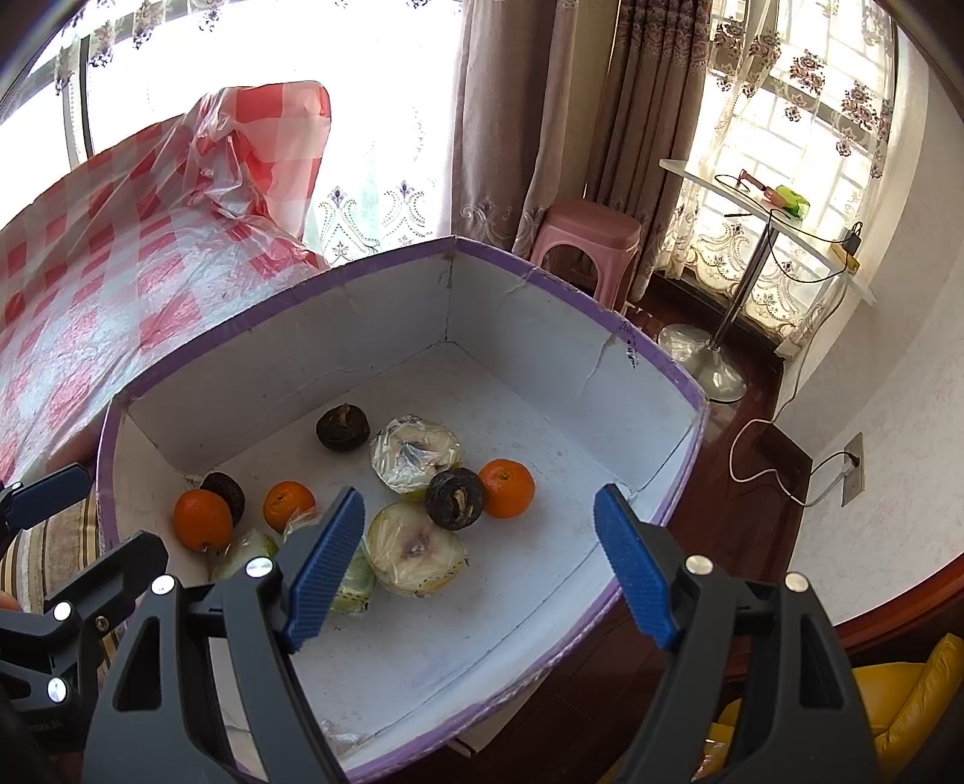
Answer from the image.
Query: Give me the range from the camera to the pink stool at (607, 235). No need to be exact.
Result: 92 cm
Query: How wide is the dark brown fruit at (456, 491), for grasping purposes? No need to be exact.
Result: 4 cm
Query: what is distance between the small orange fruit at (510, 485) and the dark brown fruit at (456, 491)
No need to be exact.
Result: 4 cm
